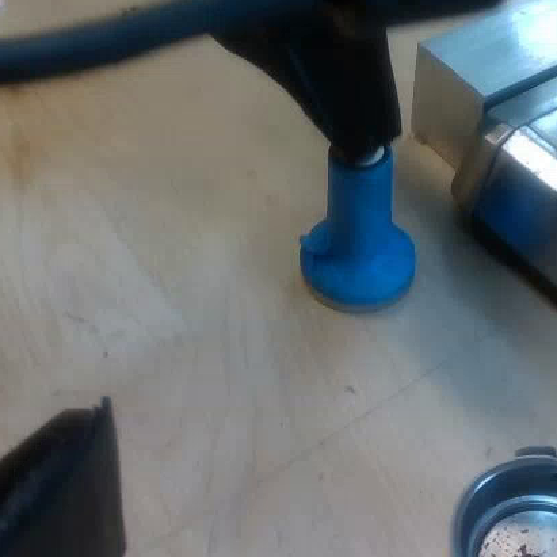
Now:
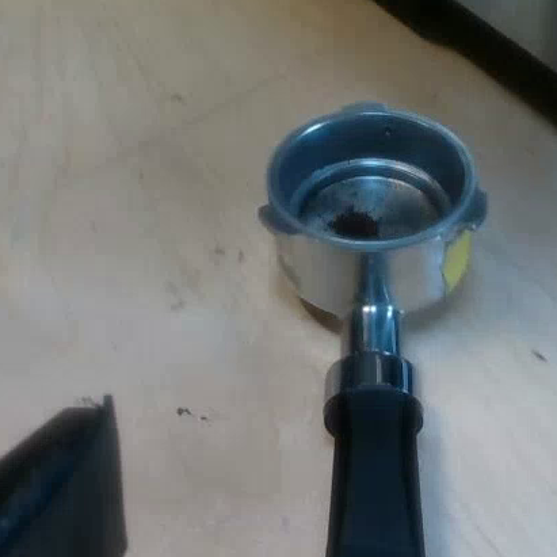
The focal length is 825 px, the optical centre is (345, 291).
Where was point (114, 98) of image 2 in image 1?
[293, 389]
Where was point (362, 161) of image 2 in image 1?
[531, 498]
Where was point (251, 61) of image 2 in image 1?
[415, 347]
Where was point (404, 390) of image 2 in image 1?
out of view
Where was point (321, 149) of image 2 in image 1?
[496, 492]
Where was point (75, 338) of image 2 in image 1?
out of view
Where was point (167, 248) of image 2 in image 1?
out of view
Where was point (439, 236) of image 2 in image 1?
out of view
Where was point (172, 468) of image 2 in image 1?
out of view
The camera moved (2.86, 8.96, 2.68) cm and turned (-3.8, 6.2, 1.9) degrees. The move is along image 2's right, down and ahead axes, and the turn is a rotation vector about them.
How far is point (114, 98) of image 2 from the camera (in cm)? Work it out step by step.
In image 1: (293, 389)
Lens distortion: small
Without the rotation = (293, 389) rotated by (3.8, -6.2, -1.9) degrees = (205, 338)
Parallax in y = 338 - 98 = 240 px
Pixels from centre = 338 - 291 = 47 px
Depth = (focal length · move down - pixels from centre · move ahead) / parallax = (825 · 8.96 - 47 · 2.68) / 240 = (7392 - 125.96) / 240 = 7266.04 / 240 = 30.3 cm
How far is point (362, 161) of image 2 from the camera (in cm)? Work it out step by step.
In image 1: (531, 498)
Lens distortion: small
Without the rotation = (531, 498) rotated by (3.8, -6.2, -1.9) degrees = (443, 433)
Parallax in y = 433 - 161 = 272 px
Pixels from centre = 433 - 291 = 142 px
Depth = (focal length · move down - pixels from centre · move ahead) / parallax = (825 · 8.96 - 142 · 2.68) / 272 = (7392 - 380.56) / 272 = 7011.44 / 272 = 25.8 cm
